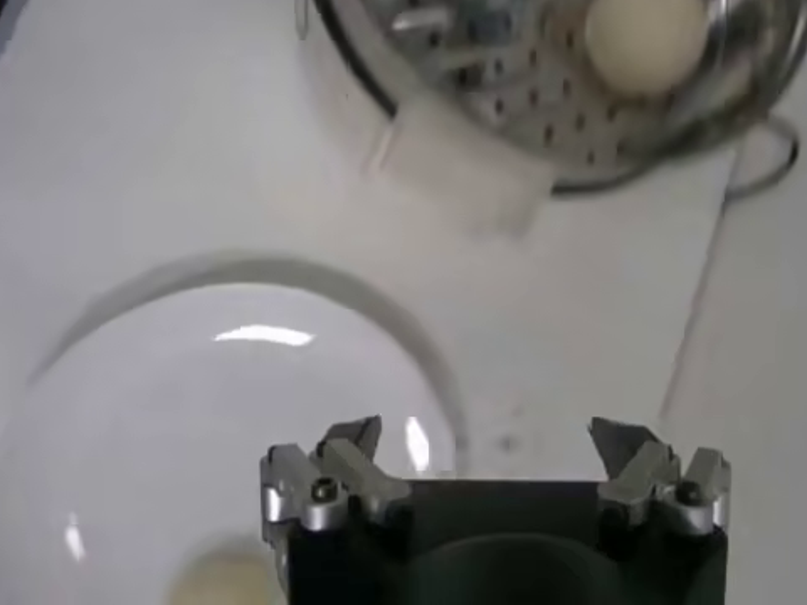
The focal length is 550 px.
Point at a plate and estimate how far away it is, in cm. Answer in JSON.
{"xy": [222, 373], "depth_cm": 39.8}
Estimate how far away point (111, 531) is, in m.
0.379
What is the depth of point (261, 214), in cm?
41.6
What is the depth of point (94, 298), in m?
0.381
